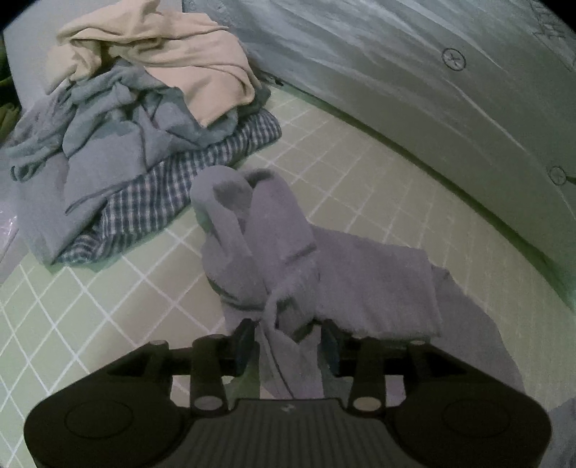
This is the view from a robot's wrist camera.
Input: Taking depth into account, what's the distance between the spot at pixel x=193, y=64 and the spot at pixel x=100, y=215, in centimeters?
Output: 18.4
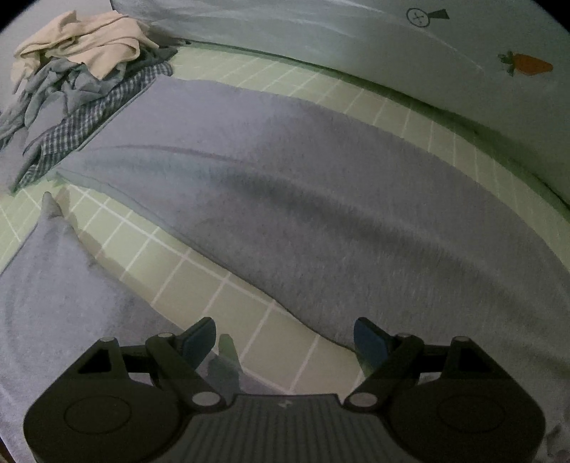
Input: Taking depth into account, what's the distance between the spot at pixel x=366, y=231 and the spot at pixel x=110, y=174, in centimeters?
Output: 26.5
